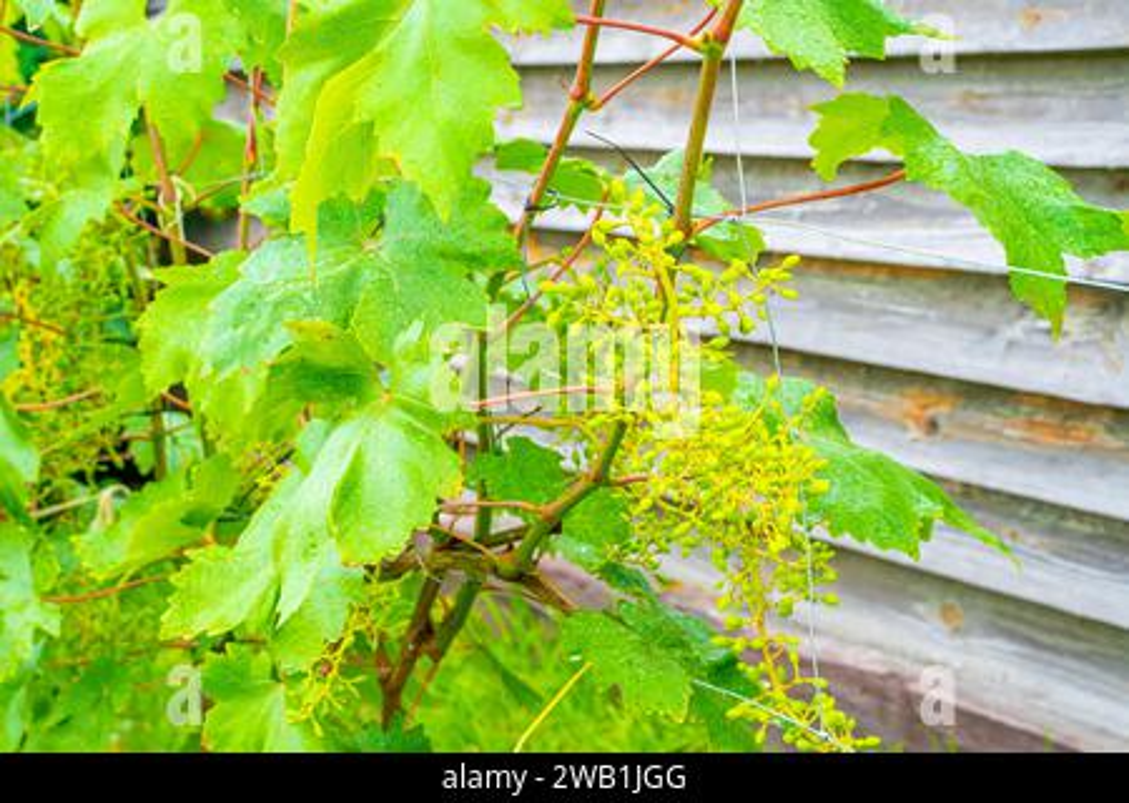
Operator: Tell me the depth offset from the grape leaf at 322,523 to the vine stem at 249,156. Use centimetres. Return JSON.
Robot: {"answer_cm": 32.4}
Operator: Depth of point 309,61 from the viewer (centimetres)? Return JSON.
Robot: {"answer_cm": 106.1}
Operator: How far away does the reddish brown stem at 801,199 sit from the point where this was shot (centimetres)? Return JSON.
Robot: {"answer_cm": 121.8}
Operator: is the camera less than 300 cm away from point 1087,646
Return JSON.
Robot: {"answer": true}
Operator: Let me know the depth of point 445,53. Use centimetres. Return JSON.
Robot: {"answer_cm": 104.7}
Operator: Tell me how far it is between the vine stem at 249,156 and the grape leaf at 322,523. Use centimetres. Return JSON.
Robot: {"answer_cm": 40.4}
